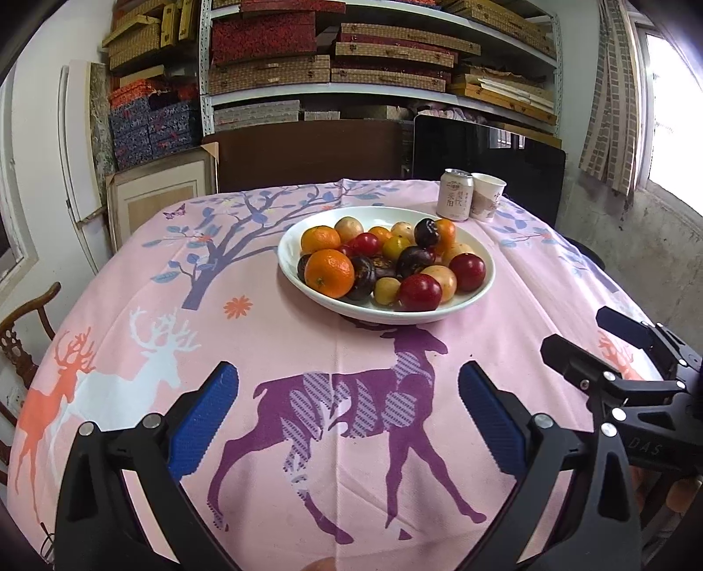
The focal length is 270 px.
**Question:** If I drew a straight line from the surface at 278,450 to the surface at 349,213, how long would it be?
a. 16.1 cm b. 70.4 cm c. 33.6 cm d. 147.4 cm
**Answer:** c. 33.6 cm

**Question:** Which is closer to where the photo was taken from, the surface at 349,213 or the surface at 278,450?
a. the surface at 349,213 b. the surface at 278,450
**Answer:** b. the surface at 278,450

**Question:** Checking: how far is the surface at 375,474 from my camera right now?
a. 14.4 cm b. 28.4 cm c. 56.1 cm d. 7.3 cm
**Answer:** a. 14.4 cm

